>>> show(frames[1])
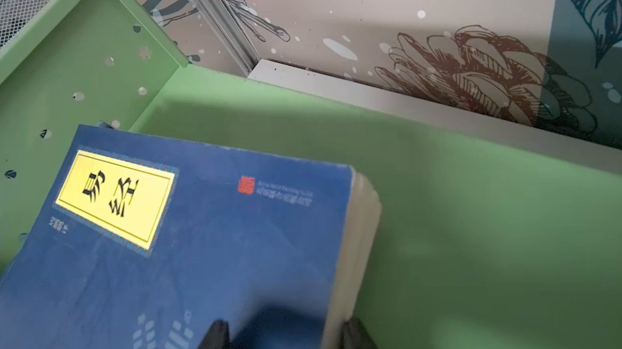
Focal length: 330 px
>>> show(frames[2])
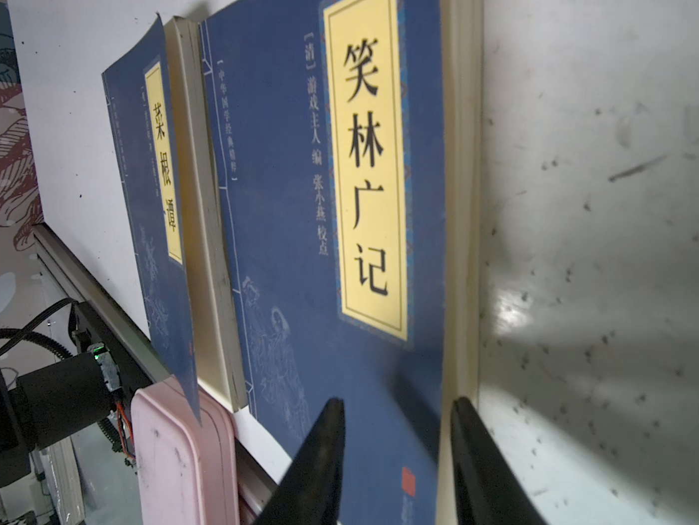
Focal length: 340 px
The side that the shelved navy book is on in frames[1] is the left.
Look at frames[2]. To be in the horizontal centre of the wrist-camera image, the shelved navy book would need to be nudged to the right.
